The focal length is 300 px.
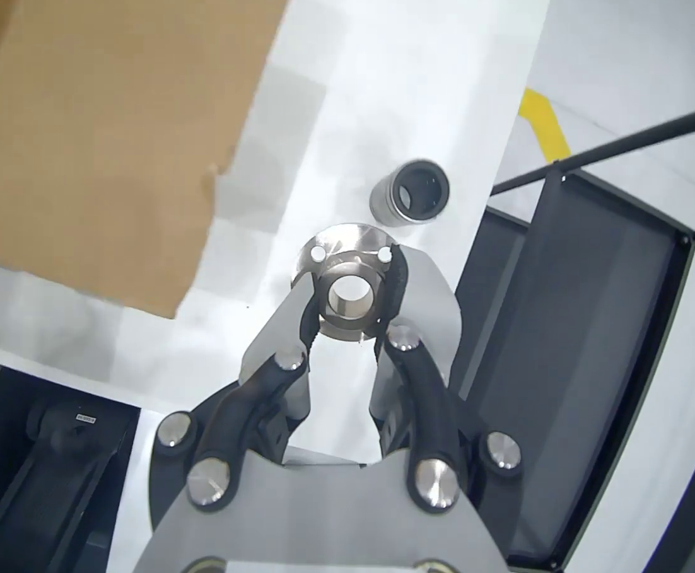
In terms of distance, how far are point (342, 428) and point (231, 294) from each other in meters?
0.19

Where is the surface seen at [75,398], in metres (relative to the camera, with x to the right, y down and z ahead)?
(-0.603, 0.249, 0.617)

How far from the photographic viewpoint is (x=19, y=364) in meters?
0.27

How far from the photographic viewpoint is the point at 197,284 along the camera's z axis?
0.29 m

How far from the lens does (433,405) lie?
0.07 meters

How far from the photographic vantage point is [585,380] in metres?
0.62

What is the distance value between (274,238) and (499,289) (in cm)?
91.1

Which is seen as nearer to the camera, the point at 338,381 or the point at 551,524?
the point at 338,381

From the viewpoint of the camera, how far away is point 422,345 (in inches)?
3.39

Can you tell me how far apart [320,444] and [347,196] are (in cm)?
27.0

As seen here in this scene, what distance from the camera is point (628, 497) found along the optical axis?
1.26 m

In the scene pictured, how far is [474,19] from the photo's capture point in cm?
28.9

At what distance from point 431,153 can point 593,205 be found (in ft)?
1.62

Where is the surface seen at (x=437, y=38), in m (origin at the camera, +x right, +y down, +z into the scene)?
(0.091, -0.252, 0.286)

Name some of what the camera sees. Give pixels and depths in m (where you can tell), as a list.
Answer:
- flanged metal fitting [346, 307]: 0.130 m
- table [383, 78]: 0.284 m
- black sleeve [410, 195]

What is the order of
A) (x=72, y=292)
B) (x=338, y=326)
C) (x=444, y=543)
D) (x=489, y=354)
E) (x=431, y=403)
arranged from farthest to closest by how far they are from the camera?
(x=489, y=354) > (x=72, y=292) > (x=338, y=326) > (x=431, y=403) > (x=444, y=543)

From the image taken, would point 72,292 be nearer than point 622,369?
Yes

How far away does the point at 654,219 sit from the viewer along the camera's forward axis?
598 millimetres
